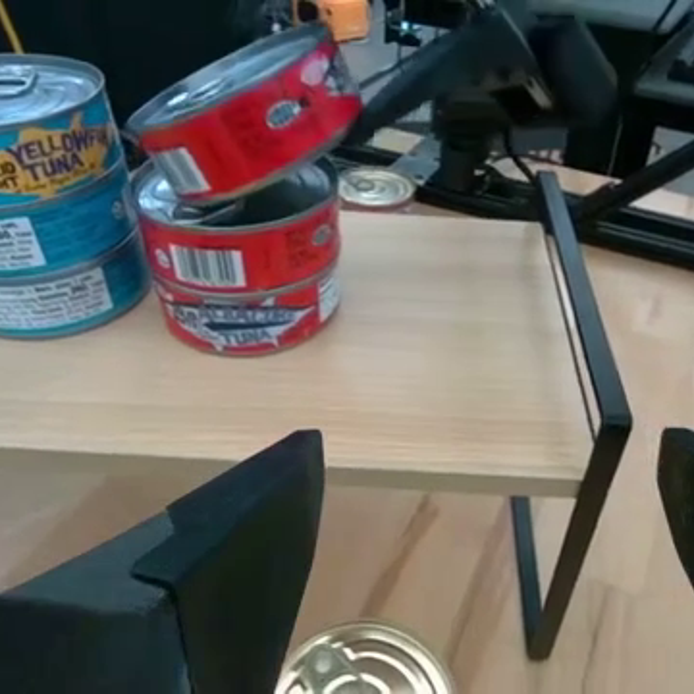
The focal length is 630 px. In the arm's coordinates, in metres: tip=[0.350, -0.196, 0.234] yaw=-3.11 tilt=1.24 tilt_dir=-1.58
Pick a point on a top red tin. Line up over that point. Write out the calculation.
Top red tin: pixel (245, 112)
Going straight down, the gripper lands: below the picture
Error right in the picture: about -0.072 m
Error up in the picture: about 0.137 m
Picture right, in the arm's axes = (cos(yaw), sin(yaw)) = (cos(-3.11), sin(-3.11)) = (-1.000, -0.032)
Picture up, in the arm's axes = (-sin(yaw), cos(yaw)) = (0.032, -1.000)
Move = error right * picture right + error up * picture up = -0.072 * (-1.000, -0.032) + 0.137 * (0.032, -1.000) = (0.076, -0.135) m
New position = tip + move = (0.350, -0.196) + (0.076, -0.135) = (0.426, -0.331) m
Length of the move = sqrt(0.076^2 + (-0.135)^2) = 0.155 m
Lined up to begin with (within 0.02 m)? 0.155 >= 0.02, so no
